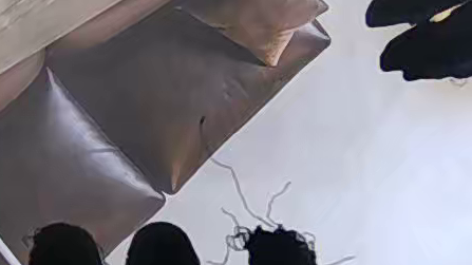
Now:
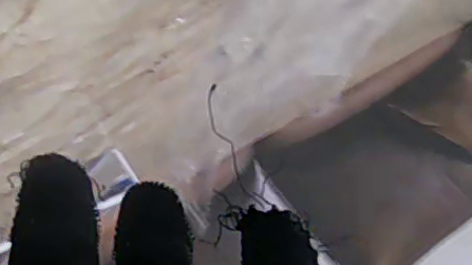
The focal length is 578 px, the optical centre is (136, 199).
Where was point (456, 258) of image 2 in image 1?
[240, 153]
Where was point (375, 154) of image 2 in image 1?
[166, 57]
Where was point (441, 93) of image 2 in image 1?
out of view
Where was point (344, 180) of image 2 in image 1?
[138, 84]
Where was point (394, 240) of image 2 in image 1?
[185, 140]
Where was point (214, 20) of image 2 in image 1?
out of view
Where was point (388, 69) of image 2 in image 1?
out of view
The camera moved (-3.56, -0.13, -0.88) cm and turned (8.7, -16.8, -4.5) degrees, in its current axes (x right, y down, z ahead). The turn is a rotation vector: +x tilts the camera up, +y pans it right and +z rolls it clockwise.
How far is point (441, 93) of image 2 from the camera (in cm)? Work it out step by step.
Match in image 1: out of view, so can't triangulate
Estimated depth ≈ 77.2 cm
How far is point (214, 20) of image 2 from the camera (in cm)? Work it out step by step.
Match in image 1: out of view, so can't triangulate
Estimated depth ≈ 25.6 cm
